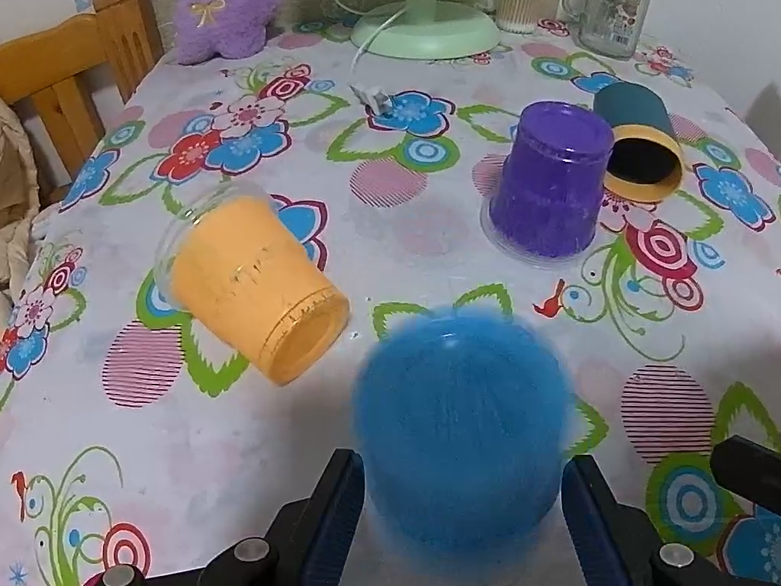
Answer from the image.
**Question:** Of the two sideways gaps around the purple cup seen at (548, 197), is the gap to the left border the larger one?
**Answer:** Yes

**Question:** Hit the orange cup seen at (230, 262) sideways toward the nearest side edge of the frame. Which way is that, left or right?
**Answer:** Left

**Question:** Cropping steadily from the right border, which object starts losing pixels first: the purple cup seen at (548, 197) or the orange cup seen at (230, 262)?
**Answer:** The purple cup

